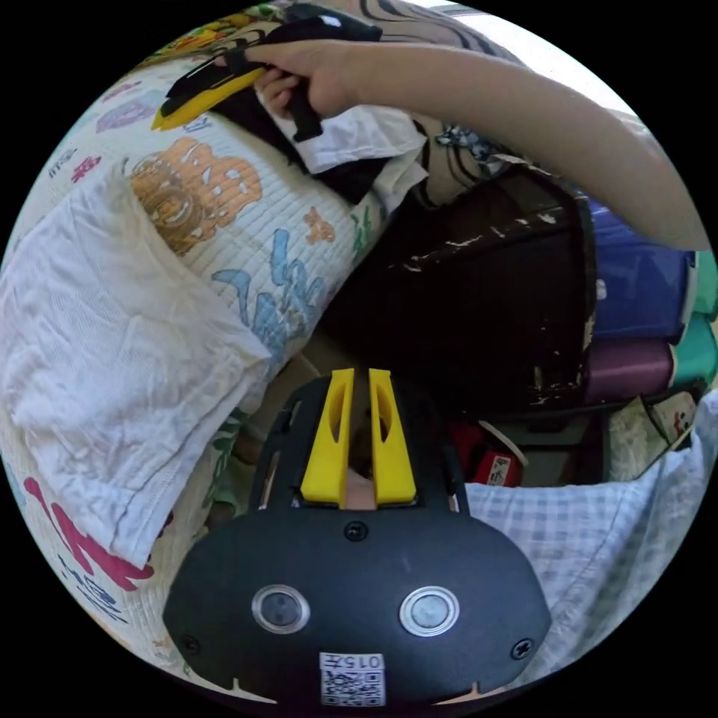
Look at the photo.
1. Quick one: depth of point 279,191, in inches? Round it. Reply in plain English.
Looks like 7 inches.
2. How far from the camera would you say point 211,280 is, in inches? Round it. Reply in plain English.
Its depth is about 5 inches.
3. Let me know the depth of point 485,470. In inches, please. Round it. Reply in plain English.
I'd say 23 inches.
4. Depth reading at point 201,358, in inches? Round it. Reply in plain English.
Approximately 5 inches.
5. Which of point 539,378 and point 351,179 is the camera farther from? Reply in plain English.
Point 539,378 is farther.
